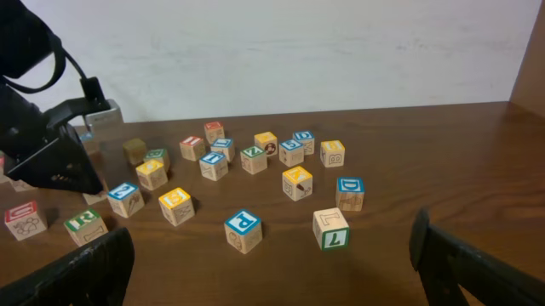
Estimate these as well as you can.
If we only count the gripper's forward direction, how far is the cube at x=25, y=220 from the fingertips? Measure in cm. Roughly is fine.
around 19 cm
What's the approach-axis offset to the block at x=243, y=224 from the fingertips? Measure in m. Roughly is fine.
around 0.16 m
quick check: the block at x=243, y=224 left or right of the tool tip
left
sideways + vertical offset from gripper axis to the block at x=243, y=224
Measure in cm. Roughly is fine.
left by 3 cm and down by 12 cm
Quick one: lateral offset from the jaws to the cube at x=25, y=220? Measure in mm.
left by 292 mm
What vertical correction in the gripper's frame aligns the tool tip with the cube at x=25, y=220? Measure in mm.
down by 139 mm
